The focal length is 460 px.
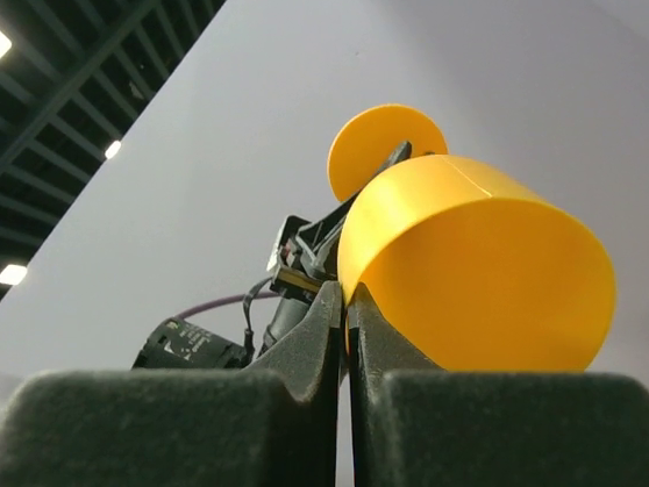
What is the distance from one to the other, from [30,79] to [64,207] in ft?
2.988

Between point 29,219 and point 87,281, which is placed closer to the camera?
point 87,281

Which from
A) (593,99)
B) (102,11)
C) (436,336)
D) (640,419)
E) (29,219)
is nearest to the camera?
(640,419)

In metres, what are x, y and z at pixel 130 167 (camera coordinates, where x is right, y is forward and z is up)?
(-0.295, 0.710, 0.115)

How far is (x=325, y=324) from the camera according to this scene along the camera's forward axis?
10.5 centimetres

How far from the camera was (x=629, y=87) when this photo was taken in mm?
687

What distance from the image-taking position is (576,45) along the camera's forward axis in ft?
2.283

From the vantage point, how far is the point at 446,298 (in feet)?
0.639

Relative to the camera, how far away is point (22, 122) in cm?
203.6

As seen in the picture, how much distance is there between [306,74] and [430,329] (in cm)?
60.3

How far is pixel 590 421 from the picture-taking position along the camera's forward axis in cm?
3.2

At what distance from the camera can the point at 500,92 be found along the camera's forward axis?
2.274 feet

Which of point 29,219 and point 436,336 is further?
point 29,219

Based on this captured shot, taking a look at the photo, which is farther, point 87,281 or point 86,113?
point 86,113

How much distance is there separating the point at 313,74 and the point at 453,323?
602 mm

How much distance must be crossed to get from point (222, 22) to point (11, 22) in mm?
1511

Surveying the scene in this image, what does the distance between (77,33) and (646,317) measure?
2.309m

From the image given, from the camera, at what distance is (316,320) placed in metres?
0.109

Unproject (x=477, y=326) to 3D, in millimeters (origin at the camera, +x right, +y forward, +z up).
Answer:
(65, 190, -35)

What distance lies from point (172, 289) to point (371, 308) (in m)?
0.621

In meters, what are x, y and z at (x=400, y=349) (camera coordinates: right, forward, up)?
(0.015, 0.090, -0.021)

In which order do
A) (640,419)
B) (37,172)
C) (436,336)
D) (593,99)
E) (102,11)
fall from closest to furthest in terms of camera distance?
1. (640,419)
2. (436,336)
3. (593,99)
4. (102,11)
5. (37,172)

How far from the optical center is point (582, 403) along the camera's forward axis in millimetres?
33
